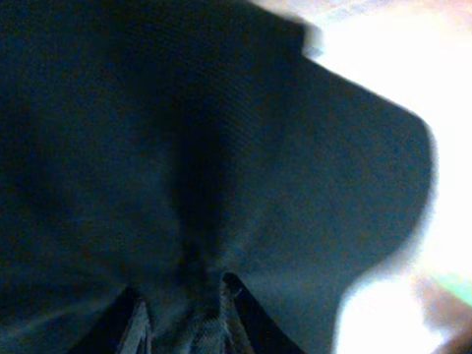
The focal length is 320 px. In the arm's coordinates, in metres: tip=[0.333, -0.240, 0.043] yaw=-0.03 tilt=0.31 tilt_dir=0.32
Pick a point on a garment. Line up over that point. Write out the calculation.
Garment: pixel (125, 148)
Where the gripper would land: (149, 206)
Offset right in the image: about -0.010 m
Offset up in the image: about 0.028 m
Image right, in the arm's axes = (cos(yaw), sin(yaw)) = (cos(-0.03), sin(-0.03)) = (1.000, -0.030)
Image up, in the arm's axes = (-sin(yaw), cos(yaw)) = (0.030, 1.000)
Move = offset right * image right + offset up * image up = -0.010 * (1.000, -0.030) + 0.028 * (0.030, 1.000) = (-0.009, 0.028) m
New position = tip + move = (0.333, -0.240) + (-0.009, 0.028) = (0.324, -0.212) m
Distance to move = sqrt((-0.009)^2 + 0.028^2) = 0.029 m
Lined up before moving (within 0.02 m)? 0.029 >= 0.02, so no
